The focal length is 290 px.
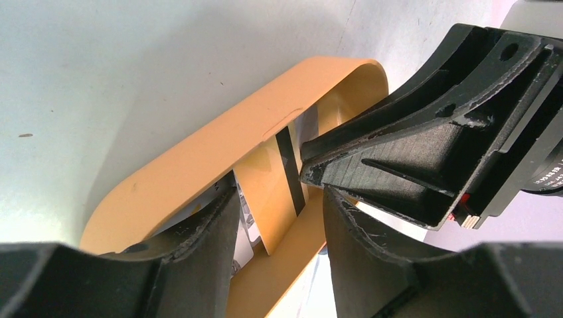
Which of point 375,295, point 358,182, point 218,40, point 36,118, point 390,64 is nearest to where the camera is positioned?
point 375,295

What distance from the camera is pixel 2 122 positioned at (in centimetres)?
8.8

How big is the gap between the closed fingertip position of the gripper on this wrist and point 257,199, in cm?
2.0

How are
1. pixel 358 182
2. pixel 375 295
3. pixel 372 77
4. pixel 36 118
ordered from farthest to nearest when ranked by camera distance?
pixel 372 77 > pixel 358 182 > pixel 36 118 > pixel 375 295

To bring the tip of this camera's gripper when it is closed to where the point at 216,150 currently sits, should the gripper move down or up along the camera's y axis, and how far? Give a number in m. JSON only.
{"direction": "up", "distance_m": 0.021}

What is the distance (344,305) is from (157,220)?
6.7 cm

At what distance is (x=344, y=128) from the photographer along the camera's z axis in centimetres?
16.4

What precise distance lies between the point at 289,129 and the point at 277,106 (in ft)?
0.161

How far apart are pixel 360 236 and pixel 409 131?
3.02 inches

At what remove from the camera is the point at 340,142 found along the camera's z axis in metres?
0.157

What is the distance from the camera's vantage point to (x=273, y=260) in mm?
174

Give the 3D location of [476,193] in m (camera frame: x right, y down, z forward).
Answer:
(0.104, 0.018, 0.153)

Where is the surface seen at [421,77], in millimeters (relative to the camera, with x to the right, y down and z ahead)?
(80, -48, 164)

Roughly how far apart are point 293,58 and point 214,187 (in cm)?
9.1

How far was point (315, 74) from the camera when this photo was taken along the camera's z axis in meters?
0.144

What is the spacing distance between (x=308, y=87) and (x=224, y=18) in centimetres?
5.0

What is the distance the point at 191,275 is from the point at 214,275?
2.3 cm

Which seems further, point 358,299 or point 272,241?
point 272,241

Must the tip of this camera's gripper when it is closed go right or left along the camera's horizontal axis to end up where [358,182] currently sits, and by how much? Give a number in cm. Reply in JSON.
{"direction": "right", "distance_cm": 4.4}

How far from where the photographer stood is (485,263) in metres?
0.034

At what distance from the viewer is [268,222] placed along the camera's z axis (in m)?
0.174

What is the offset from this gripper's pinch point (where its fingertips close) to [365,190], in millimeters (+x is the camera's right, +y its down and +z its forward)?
(49, 0, 14)

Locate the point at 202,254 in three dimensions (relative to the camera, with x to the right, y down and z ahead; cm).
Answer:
(-2.3, 2.7, 8.1)

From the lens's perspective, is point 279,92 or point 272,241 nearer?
point 279,92

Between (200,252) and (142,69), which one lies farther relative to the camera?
(142,69)

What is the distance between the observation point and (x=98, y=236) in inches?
3.94

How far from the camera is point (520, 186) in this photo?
5.52 inches
